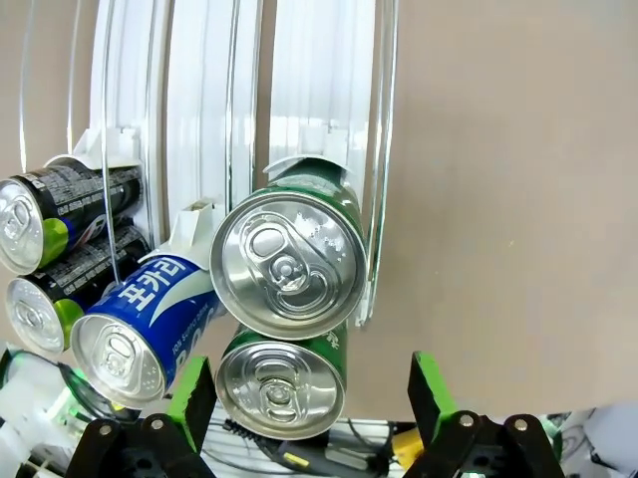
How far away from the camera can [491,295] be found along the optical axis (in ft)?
0.873

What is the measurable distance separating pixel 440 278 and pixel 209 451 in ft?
1.718

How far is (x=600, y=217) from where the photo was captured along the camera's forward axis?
238 mm

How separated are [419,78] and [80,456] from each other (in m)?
0.260

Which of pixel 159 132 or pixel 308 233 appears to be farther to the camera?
pixel 159 132

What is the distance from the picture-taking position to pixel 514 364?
0.942ft

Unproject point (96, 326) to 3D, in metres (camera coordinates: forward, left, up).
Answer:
(0.131, 0.094, -0.033)

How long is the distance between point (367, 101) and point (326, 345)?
162 mm

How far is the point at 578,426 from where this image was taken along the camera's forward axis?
142.8 centimetres

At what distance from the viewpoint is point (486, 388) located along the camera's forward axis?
0.976ft

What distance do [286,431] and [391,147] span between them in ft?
0.606

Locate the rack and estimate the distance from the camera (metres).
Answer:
[320,90], 0.222 metres

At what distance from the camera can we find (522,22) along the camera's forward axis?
196 millimetres

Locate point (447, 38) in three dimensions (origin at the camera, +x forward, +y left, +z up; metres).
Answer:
(0.207, -0.086, 0.143)

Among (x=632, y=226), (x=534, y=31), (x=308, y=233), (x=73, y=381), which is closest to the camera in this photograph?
(x=308, y=233)

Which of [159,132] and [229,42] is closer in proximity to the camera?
[229,42]

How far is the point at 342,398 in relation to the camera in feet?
0.430

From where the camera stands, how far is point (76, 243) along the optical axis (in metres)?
0.174
